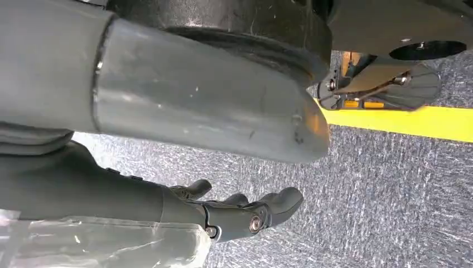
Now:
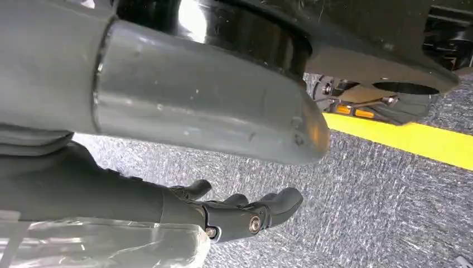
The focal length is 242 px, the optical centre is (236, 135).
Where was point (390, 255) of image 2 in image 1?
[428, 250]
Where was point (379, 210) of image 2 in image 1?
[406, 202]
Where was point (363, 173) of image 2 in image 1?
[382, 166]
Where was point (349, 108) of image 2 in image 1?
[357, 101]
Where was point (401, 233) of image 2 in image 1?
[435, 224]
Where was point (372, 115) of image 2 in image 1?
[382, 105]
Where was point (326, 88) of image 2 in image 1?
[330, 84]
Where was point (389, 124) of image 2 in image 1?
[402, 111]
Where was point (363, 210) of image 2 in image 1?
[390, 205]
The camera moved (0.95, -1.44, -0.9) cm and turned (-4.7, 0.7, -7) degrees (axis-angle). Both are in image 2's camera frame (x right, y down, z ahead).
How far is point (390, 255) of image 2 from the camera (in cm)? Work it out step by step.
In image 1: (428, 250)
Lens distortion: small
Corrected for the turn = (428, 250) rotated by (4.7, -0.7, 7) degrees = (403, 247)
Disparity in x = 403 - 390 = 13 px
Pixels from centre = 403 - 236 = 167 px
Depth = (focal length · move right - pixels from centre · move ahead) / disparity = (242 · 0.95 - 167 · (-0.9)) / 13 = (229.9 - (-150.3)) / 13 = 380.2 / 13 = 29.2 cm
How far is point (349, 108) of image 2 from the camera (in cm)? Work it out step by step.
In image 1: (357, 101)
Lens distortion: small
Corrected for the turn = (357, 101) rotated by (4.7, -0.7, 7) degrees = (359, 96)
Disparity in y = 96 - 108 = -12 px
Pixels from centre = 96 - 135 = -39 px
Depth = (focal length · move down - pixels from centre · move ahead) / disparity = (242 · (-1.44) - (-39) · (-0.9)) / (-12) = (-348.48 - 35.1) / (-12) = -383.58 / (-12) = 32.0 cm
